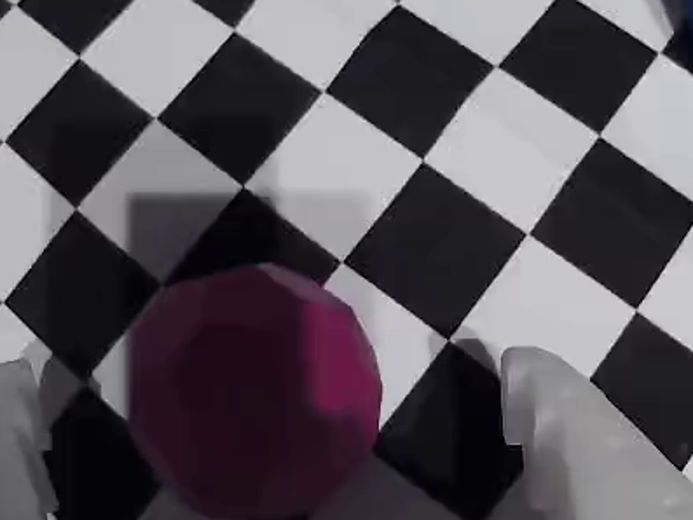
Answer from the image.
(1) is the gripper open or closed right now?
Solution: it's open
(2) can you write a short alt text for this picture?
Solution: a dark pink faceted ball on a black and white checkered surface, seen from a robot gripper.
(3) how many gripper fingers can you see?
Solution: two of them
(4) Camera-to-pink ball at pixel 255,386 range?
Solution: 112 mm
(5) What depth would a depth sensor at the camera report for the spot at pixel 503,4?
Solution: 156 mm
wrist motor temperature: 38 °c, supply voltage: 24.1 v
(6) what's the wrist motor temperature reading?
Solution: the wrist motor is at 38 °c.
